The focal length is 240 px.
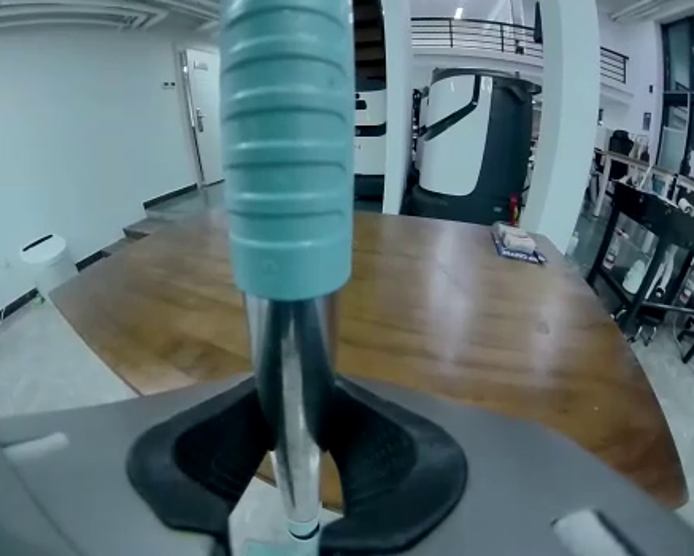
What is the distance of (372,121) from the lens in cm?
171.0

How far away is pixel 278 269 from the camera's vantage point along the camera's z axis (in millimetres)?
65

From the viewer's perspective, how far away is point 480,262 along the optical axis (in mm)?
409

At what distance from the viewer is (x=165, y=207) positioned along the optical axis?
7.012 feet

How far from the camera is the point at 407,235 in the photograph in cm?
50.0

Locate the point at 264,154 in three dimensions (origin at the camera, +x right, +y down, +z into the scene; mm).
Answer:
(-22, -34, 57)

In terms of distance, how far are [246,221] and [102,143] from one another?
116.64 inches

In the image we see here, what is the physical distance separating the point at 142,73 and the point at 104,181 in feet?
4.384

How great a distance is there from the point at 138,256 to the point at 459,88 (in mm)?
1712

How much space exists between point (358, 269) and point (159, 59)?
3486 mm

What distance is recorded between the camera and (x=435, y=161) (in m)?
1.427

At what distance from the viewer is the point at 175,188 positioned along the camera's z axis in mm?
2408

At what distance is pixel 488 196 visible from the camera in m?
1.366

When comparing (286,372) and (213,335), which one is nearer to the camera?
(286,372)

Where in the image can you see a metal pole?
(283, 391)

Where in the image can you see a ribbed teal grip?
[286,96]

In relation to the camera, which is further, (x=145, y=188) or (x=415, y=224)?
(x=145, y=188)

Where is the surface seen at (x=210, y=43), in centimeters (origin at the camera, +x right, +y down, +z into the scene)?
(-176.5, -324.6, 202.4)

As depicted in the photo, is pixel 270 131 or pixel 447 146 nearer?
pixel 270 131
